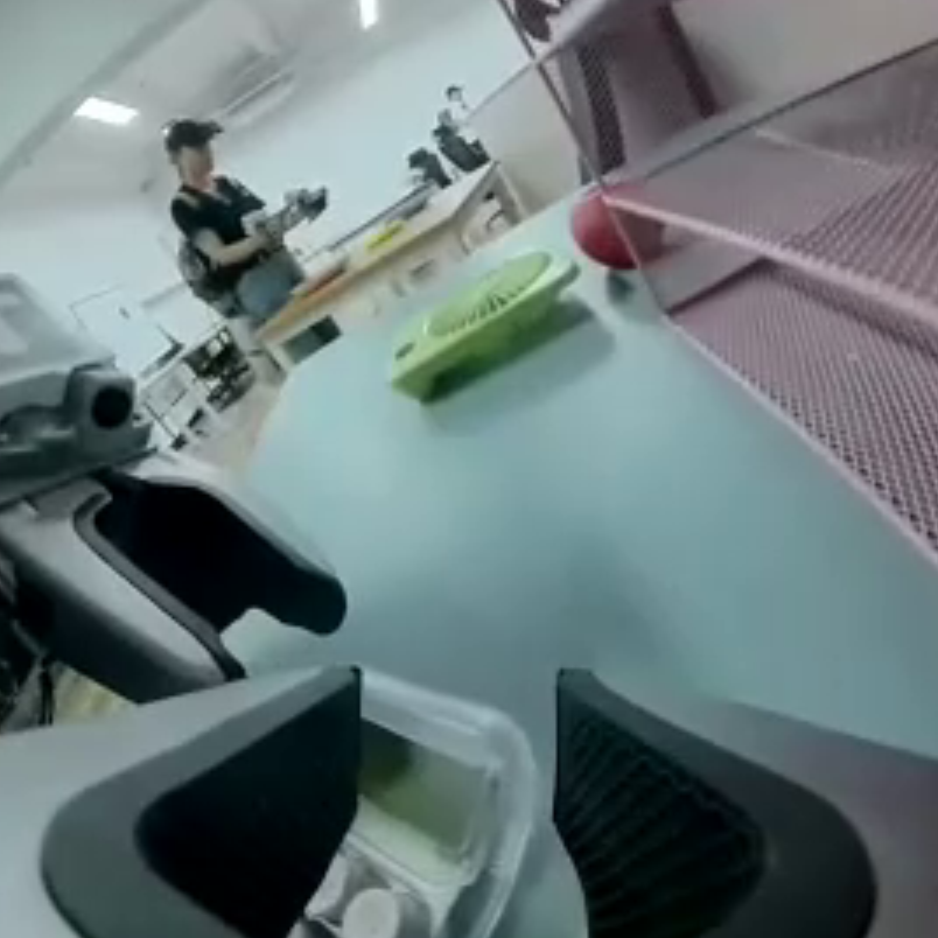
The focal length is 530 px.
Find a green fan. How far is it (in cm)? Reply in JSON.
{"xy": [498, 316], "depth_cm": 36.7}
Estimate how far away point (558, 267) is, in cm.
36.8
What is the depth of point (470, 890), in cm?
10.8
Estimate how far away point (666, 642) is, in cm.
15.0
